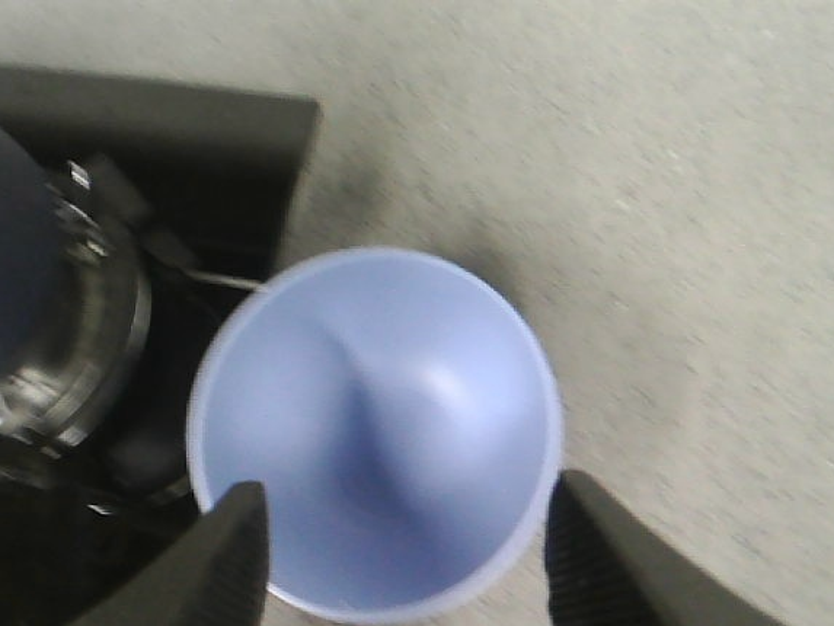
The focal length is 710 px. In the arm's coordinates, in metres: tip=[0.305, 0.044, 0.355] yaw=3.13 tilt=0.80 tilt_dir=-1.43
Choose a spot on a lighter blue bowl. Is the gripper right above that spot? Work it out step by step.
Lighter blue bowl: pixel (376, 386)
Where the gripper would land: (498, 609)
Gap right in the picture ≈ -0.050 m
Gap up in the picture ≈ 0.103 m
Picture right, in the arm's axes = (cos(yaw), sin(yaw)) = (cos(3.13), sin(3.13)) = (-1.000, 0.012)
Picture up, in the arm's axes = (-sin(yaw), cos(yaw)) = (-0.012, -1.000)
Move = gap right * picture right + gap up * picture up = -0.050 * (-1.000, 0.012) + 0.103 * (-0.012, -1.000) = (0.049, -0.104) m
Target = tip + move = (0.305, 0.044) + (0.049, -0.104) = (0.354, -0.060) m
Length of the move = sqrt(0.049^2 + (-0.104)^2) = 0.115 m
Lined up (within 0.02 m)? 0.115 >= 0.02, so no
